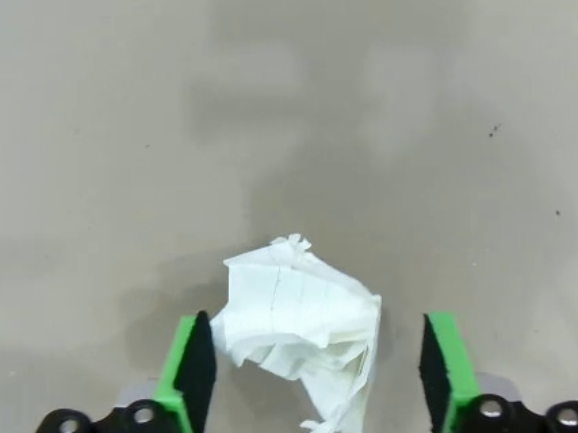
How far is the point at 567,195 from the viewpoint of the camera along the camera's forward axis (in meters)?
0.15

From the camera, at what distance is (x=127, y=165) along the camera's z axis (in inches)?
6.21

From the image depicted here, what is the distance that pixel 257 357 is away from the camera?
14.3 centimetres

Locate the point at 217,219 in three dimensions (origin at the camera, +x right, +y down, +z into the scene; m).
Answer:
(-0.023, 0.001, 0.160)

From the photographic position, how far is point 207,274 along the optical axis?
16.5 centimetres

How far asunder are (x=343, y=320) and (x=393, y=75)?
0.07 m

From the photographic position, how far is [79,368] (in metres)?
0.18

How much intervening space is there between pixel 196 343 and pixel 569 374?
143 millimetres

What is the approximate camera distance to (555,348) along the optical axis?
0.536 feet

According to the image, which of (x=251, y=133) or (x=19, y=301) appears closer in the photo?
(x=251, y=133)

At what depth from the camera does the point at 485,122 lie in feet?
0.48

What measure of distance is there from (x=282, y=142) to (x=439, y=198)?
53mm

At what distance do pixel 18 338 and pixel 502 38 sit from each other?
213mm

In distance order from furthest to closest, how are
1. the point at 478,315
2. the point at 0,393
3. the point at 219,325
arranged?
the point at 0,393 > the point at 478,315 > the point at 219,325

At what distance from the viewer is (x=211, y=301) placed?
16.7 centimetres

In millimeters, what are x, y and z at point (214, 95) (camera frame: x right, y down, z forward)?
(-24, -38, 151)

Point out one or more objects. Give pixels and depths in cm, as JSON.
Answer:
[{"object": "crumpled white paper", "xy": [301, 337], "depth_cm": 13.3}, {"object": "tan table", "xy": [435, 66], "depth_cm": 14.4}]

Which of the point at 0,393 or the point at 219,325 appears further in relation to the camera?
the point at 0,393
